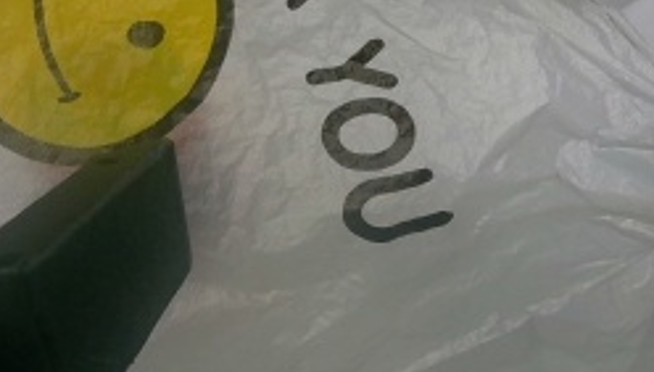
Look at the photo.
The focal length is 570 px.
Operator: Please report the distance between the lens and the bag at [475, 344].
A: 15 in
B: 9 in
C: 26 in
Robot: B: 9 in
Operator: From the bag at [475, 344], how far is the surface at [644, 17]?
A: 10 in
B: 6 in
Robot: A: 10 in
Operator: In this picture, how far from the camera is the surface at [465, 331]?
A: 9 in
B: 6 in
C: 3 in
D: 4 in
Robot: A: 9 in
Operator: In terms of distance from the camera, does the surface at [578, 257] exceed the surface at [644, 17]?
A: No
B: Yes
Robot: A: No
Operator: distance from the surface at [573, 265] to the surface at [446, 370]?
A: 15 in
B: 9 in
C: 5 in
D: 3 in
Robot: D: 3 in
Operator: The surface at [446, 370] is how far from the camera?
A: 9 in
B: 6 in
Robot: A: 9 in
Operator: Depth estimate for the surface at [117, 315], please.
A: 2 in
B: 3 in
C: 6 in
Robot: B: 3 in
